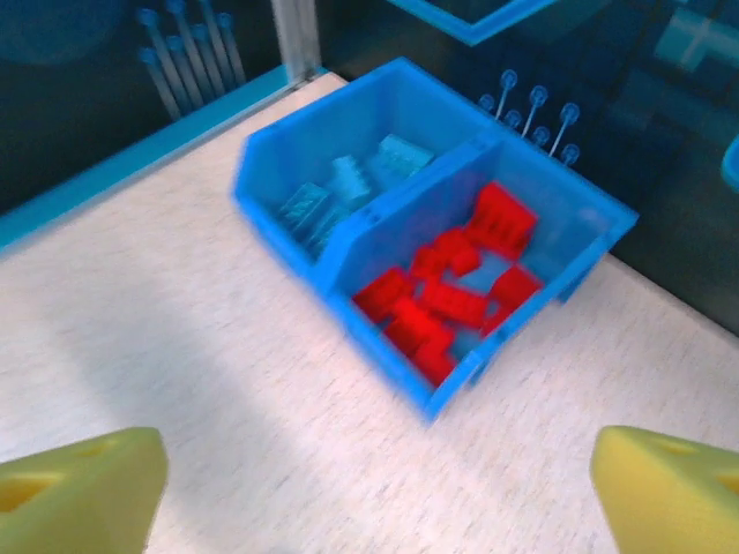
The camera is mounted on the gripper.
Operator: camera to the blue bin @ [301, 261] distance pls
Robot: around 42.7 cm
Operator: camera to the red bricks @ [449, 289] distance pls
Robot: around 44.9 cm
Operator: camera to the table @ [172, 336] distance pls
Robot: around 45.1 cm
Operator: camera to pixel [139, 31] distance pls
Robot: around 52.3 cm
Operator: camera to the light blue bricks @ [346, 185] distance pls
Robot: around 51.2 cm
Operator: camera to pixel [521, 294] distance pls
Robot: around 43.6 cm
Operator: Work out how far the table @ [172, 336] is from the red bricks @ [449, 289].
Robot: around 28.1 cm
Operator: Report the depth value at pixel [116, 358].
Robot: around 43.9 cm
